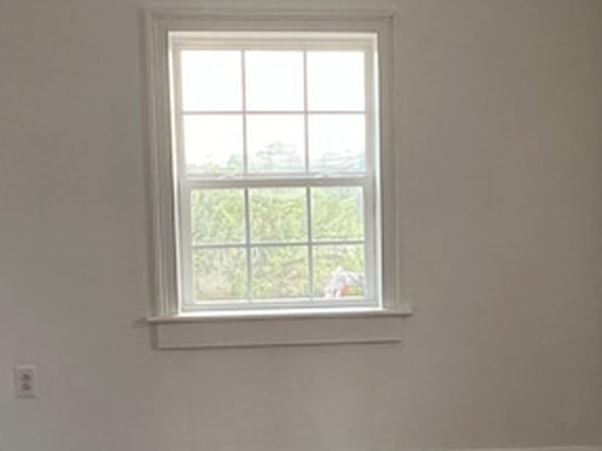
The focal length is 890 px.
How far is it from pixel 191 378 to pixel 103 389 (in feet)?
1.16

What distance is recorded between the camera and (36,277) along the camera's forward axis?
12.0ft

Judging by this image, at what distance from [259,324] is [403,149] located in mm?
928

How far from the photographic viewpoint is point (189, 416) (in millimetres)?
3713

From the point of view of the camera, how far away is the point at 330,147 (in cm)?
375

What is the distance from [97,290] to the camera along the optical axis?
12.0ft

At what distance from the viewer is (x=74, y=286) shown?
144 inches

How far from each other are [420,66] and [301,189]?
71 centimetres

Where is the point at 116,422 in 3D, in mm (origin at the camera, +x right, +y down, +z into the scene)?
(-750, 811, 3706)

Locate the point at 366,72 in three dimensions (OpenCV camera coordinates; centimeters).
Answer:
(28, -64, 374)

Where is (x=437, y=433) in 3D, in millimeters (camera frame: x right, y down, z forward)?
(581, 884, 3718)

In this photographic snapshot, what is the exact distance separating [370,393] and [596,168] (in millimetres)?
1346

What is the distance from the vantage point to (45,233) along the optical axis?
365cm

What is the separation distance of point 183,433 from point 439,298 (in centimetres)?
120

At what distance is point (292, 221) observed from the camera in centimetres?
375

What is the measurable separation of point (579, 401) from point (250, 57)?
2.02 meters

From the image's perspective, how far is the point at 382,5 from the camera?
3628 millimetres

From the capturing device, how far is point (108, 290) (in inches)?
144
